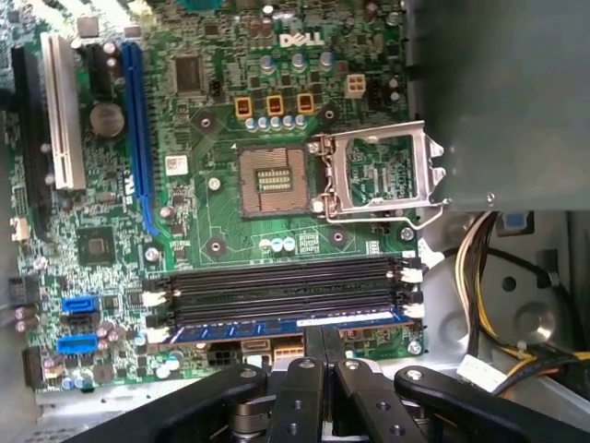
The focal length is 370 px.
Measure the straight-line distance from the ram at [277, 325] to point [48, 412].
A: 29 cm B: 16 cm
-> B
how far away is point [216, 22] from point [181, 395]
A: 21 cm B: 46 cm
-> A
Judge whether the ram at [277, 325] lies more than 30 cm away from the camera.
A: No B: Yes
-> A
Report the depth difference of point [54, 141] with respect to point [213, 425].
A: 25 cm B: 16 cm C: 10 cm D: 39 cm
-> C
